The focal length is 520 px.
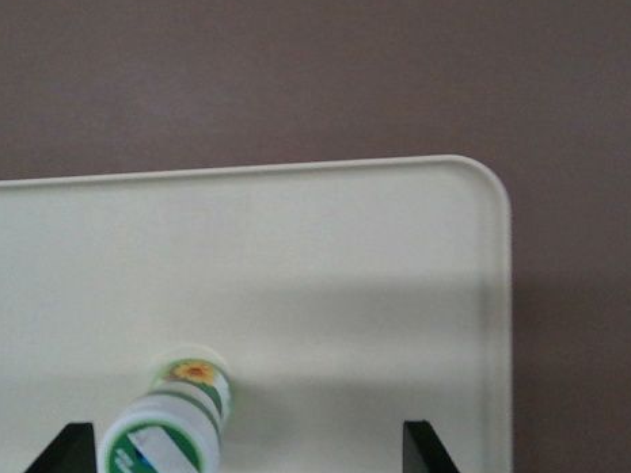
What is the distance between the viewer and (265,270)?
0.31 m

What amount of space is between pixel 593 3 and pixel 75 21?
0.973ft

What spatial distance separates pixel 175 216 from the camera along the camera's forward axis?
0.30 meters

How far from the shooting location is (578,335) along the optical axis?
317mm

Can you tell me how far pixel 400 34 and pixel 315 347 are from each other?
0.618 feet

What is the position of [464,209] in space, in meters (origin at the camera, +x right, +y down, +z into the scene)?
(0.086, -0.016, 0.308)

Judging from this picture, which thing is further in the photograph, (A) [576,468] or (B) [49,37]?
(A) [576,468]

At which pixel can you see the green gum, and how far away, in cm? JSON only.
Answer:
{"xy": [167, 456], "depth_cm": 23.1}

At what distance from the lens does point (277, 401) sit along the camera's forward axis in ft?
1.03

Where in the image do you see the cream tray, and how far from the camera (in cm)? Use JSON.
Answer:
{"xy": [360, 273], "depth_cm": 31.0}

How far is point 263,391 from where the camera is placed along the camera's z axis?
0.31 metres

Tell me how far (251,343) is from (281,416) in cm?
4.9

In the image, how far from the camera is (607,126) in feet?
1.01

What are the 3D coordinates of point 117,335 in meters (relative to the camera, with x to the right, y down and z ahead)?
(-0.120, 0.060, 0.309)

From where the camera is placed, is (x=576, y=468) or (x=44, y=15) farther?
(x=576, y=468)

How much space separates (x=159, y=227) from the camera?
305 mm

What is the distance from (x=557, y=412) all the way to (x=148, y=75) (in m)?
0.32

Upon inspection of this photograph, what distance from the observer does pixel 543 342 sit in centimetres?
31.6
